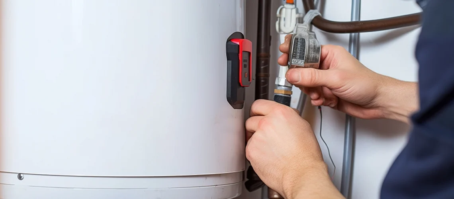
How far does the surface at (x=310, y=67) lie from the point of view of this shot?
76.2 cm.
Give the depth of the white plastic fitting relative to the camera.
85.6 cm.
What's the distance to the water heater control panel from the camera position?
74.4 cm.
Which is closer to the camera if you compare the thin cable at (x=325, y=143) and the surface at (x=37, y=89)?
The surface at (x=37, y=89).
